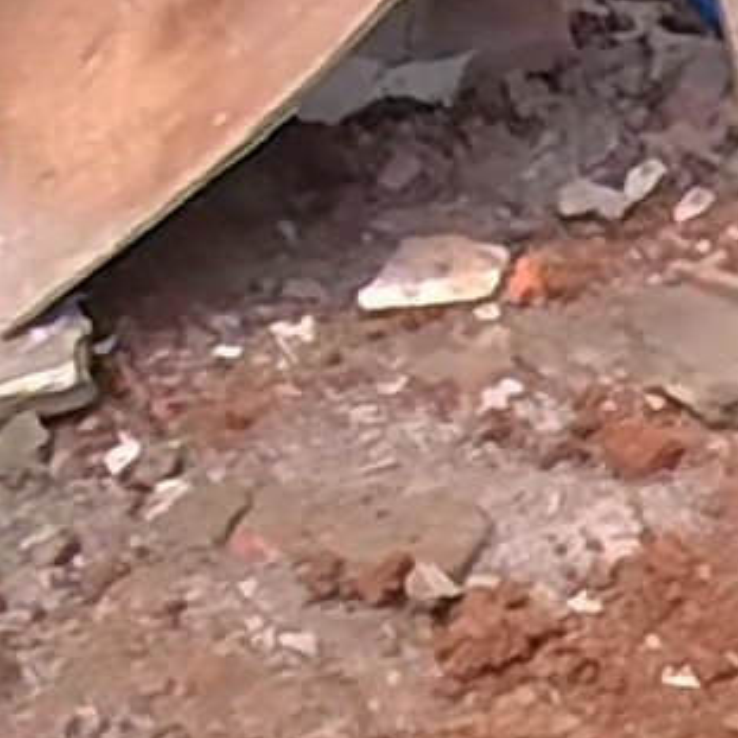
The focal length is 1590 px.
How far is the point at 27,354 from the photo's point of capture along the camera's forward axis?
118.1 cm

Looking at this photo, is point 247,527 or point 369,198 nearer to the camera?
point 247,527

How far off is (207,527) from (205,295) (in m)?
0.308

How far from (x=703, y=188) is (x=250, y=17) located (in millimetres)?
402

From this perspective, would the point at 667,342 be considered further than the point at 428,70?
No

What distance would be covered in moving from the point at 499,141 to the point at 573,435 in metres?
0.414

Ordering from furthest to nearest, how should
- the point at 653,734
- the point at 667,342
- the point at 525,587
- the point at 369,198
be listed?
the point at 369,198 > the point at 667,342 > the point at 525,587 > the point at 653,734

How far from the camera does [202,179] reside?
1.165m

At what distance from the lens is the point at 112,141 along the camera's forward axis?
1.246 meters

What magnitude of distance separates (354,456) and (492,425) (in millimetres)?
95

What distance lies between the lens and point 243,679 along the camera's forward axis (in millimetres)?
890

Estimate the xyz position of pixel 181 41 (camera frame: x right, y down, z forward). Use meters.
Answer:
(-0.142, -0.249, 1.230)

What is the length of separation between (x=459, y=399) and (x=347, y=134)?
1.443 ft

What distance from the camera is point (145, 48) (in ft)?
4.143

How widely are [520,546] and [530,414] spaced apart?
13.0 centimetres

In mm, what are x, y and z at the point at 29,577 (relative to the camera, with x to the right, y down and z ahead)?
(-211, 131, 1013)

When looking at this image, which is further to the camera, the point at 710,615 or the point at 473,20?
the point at 473,20

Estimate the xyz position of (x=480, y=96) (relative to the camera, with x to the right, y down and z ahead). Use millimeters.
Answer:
(102, -248, 1445)

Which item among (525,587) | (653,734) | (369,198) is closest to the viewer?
(653,734)

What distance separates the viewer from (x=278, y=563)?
97.3 centimetres

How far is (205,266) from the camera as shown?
4.355ft

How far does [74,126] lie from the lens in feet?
4.234

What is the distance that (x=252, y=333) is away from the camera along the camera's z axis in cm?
123.6
